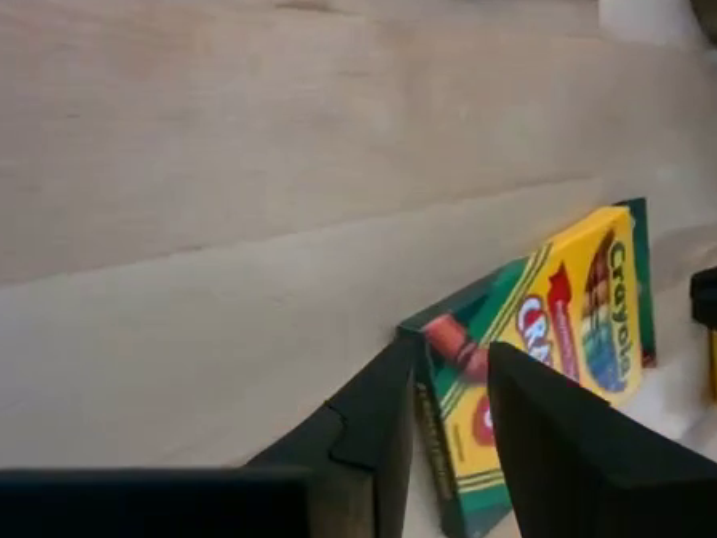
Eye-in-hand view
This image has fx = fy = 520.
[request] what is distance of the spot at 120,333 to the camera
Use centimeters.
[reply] approximately 9.3 cm
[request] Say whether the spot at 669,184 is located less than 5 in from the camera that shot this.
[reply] no
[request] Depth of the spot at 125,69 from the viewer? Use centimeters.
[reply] approximately 8.8 cm
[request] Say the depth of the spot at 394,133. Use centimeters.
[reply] approximately 12.0 cm
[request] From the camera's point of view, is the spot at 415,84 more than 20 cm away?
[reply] no
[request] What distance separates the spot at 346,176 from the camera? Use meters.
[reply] approximately 0.114 m
